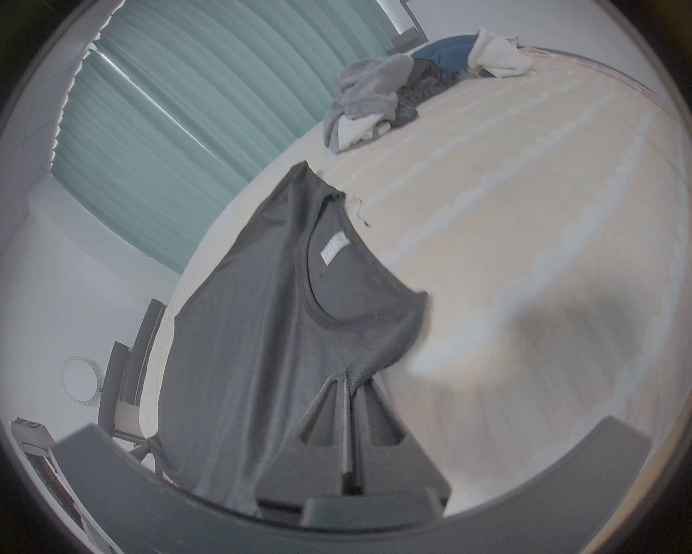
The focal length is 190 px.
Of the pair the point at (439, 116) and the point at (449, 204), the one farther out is the point at (439, 116).
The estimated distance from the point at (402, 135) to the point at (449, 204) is 187 millimetres.
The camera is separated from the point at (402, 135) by 234 millimetres.
